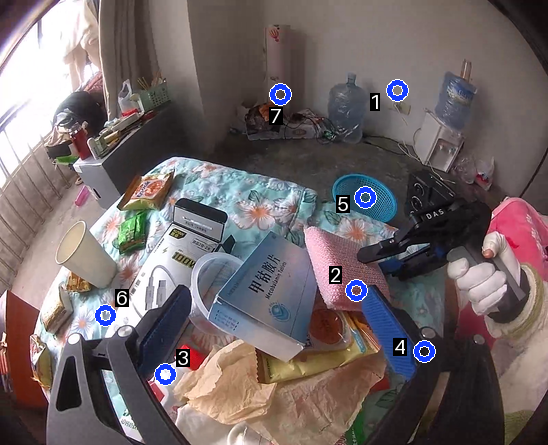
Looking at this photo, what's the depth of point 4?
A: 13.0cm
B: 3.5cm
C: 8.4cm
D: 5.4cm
D
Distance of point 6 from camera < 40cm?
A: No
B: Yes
B
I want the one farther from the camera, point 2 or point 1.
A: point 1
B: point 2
A
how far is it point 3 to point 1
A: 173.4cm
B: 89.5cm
A
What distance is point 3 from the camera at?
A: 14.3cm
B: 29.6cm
A
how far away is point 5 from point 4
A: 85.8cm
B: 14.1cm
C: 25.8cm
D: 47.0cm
A
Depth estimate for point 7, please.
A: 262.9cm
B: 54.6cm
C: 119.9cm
C
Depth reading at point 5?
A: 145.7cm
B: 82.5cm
B
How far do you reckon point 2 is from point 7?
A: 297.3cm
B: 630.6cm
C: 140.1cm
C
